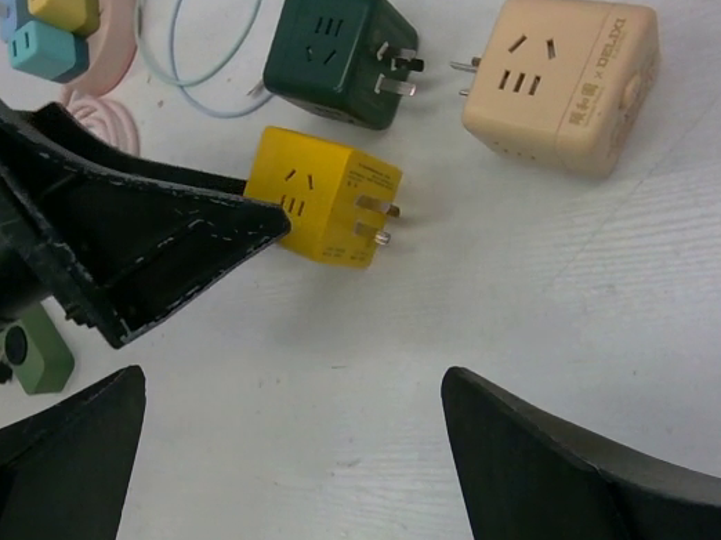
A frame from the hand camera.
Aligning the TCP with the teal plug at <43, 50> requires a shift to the left.
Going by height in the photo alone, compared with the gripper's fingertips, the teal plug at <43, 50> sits higher.
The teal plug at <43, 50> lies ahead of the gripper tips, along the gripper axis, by 32.3 centimeters.
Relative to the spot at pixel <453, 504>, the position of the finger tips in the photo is higher.
